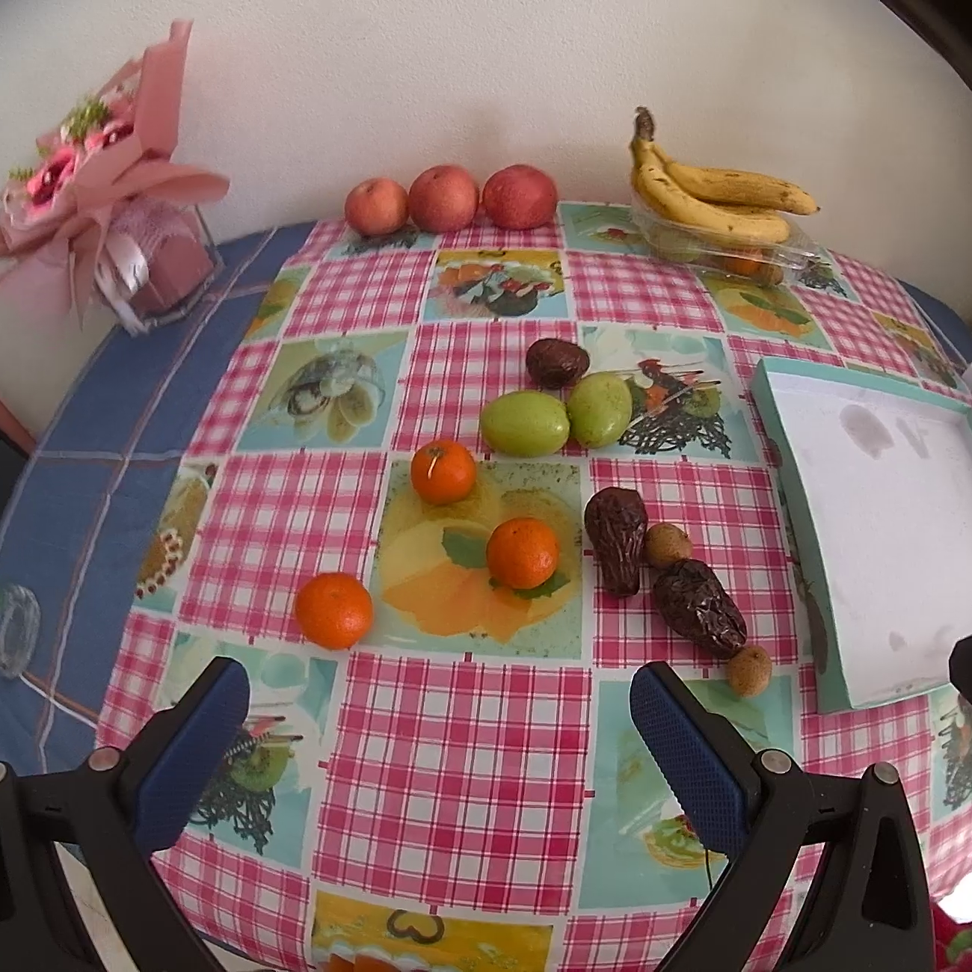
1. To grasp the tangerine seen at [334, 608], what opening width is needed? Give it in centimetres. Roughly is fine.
4 centimetres
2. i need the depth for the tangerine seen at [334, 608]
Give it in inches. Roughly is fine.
8 inches
